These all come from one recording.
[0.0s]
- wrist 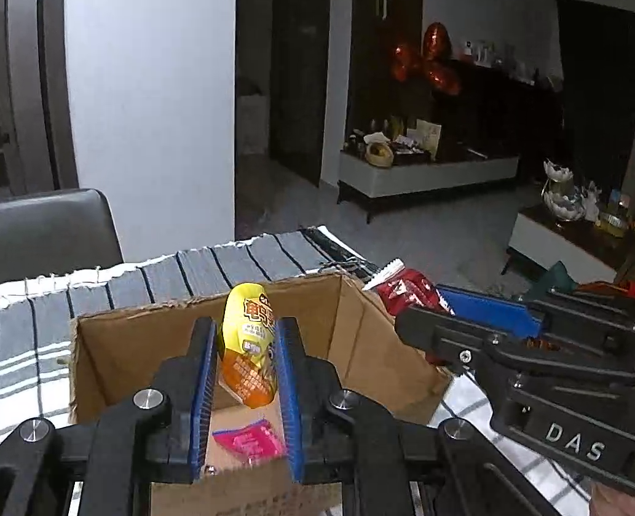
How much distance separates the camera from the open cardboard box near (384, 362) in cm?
30.2 cm.

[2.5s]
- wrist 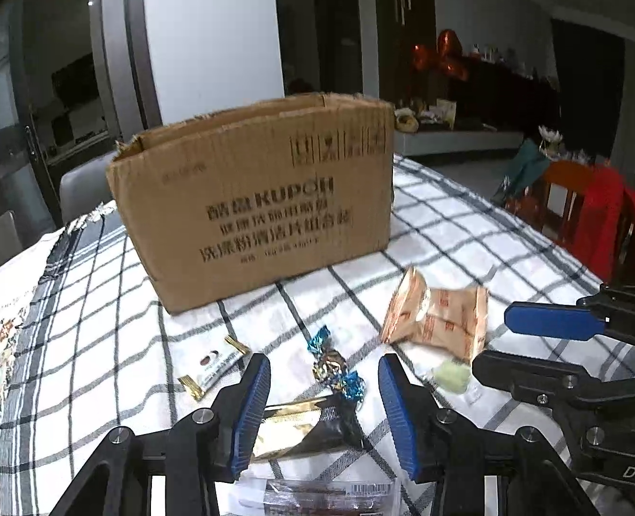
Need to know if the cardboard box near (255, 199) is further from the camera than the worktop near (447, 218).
No.

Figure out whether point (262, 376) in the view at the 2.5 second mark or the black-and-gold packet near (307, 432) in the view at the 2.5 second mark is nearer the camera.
Point (262, 376) in the view at the 2.5 second mark.

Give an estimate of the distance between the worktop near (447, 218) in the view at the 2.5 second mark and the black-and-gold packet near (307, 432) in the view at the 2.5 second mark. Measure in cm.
31.2 cm.

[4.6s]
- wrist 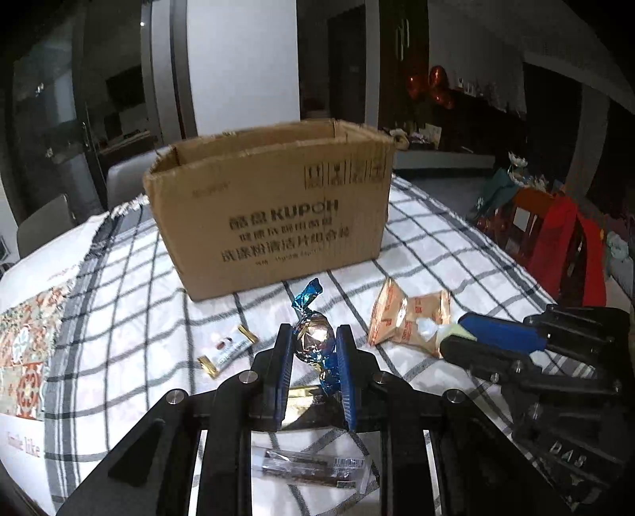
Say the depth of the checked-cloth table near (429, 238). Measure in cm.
34.0 cm.

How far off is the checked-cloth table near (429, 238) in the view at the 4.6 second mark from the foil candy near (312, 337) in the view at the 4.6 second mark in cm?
29.4 cm.

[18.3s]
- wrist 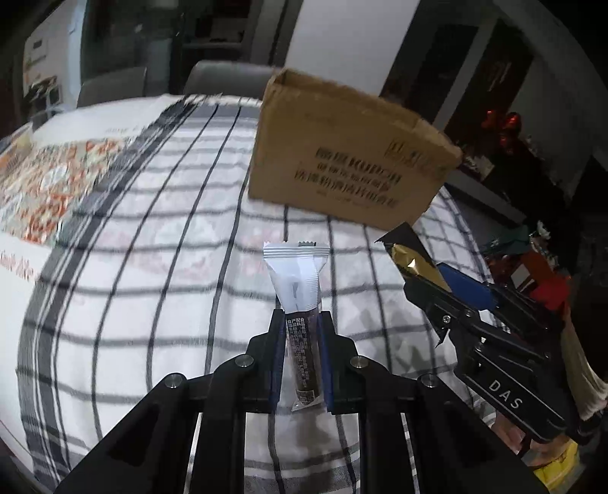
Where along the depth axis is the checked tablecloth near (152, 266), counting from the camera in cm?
20.7 cm.

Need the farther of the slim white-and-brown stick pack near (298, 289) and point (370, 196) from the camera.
Point (370, 196).

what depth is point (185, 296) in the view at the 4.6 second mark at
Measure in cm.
26.0 cm.

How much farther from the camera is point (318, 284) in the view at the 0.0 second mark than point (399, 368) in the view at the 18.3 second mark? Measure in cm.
12.1 cm.

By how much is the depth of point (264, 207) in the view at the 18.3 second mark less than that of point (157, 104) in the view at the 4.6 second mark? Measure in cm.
70.1 cm.

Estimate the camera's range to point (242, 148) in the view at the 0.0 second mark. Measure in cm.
343.1 cm.

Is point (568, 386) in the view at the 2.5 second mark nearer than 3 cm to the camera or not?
No.

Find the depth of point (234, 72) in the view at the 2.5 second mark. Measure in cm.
113.9 cm.

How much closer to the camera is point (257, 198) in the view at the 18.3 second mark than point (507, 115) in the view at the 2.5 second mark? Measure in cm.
229.5 cm.

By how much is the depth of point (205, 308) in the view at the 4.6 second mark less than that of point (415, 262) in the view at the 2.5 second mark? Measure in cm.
4.0 cm.

